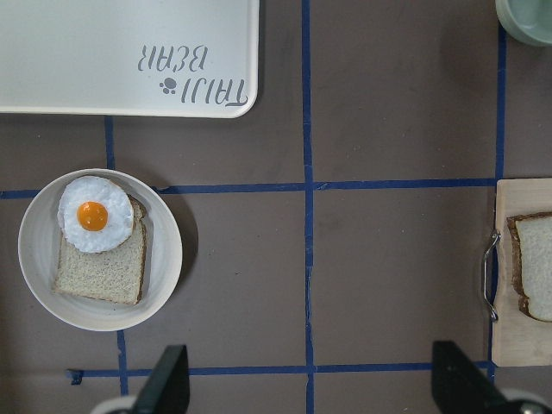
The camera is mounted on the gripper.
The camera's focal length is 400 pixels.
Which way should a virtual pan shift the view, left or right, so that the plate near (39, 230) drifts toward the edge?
Right
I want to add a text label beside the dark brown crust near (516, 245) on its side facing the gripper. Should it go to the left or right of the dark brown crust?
Left
